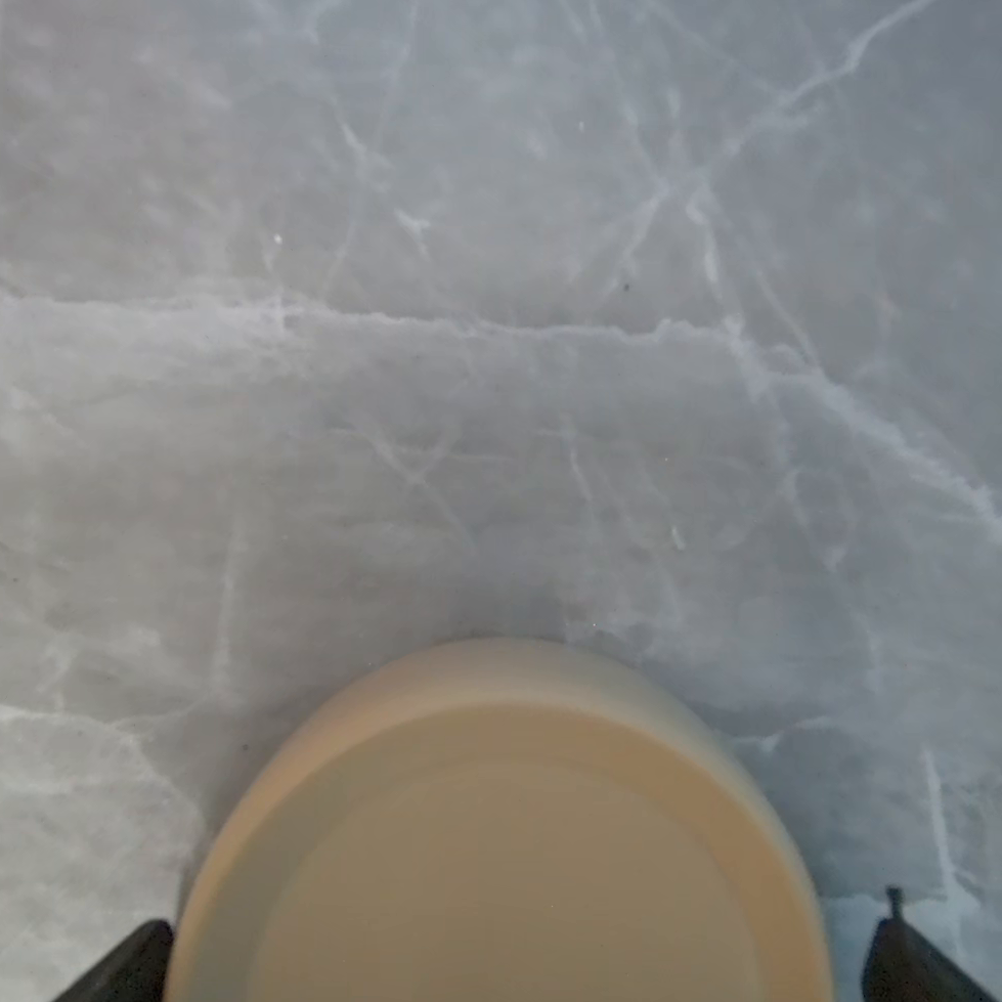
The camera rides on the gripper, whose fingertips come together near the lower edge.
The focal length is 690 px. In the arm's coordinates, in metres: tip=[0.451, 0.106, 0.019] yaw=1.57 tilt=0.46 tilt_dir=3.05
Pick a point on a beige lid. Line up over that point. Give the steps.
Beige lid: at (498, 974)
Going straight down, the gripper lands at: (526, 958)
Error right in the picture ≈ -0.004 m
Error up in the picture ≈ 0.006 m, after correcting for the viewing angle (in raw pixels, the point is below the landing spot)
Picture right, in the arm's axes = (cos(yaw), sin(yaw)) = (cos(1.57), sin(1.57)) = (0.001, 1.000)
Picture up, in the arm's axes = (-sin(yaw), cos(yaw)) = (-1.000, 0.001)
Move = error right · picture right + error up · picture up = -0.004 · (0.001, 1.000) + 0.006 · (-1.000, 0.001) = (-0.006, -0.004) m
Target = tip + move = (0.451, 0.106) + (-0.006, -0.004) = (0.445, 0.102) m
Distance to move = √((-0.006)² + (-0.004)²) = 0.007 m
Lined up to begin with (within 0.02 m)? 0.007 < 0.02, so yes
